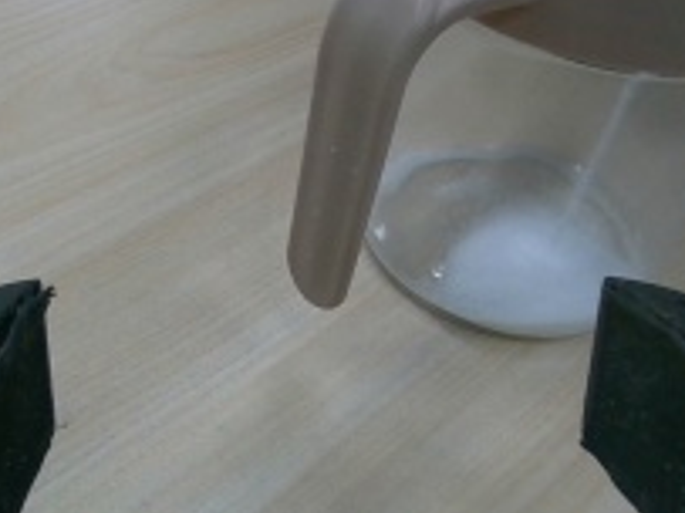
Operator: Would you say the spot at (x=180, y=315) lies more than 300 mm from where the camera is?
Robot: nope
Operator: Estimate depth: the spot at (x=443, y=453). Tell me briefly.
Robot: Roughly 162 mm from the viewpoint.
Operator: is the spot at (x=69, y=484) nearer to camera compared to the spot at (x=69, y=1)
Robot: yep
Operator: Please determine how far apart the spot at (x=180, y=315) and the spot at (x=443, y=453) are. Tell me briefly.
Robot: Best guess: 70 mm.
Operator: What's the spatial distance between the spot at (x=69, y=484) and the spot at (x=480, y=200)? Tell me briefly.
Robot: approx 106 mm
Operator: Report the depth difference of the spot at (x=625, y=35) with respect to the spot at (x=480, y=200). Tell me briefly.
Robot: Looks like -41 mm.
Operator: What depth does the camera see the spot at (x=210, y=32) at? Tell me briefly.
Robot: Maybe 266 mm.
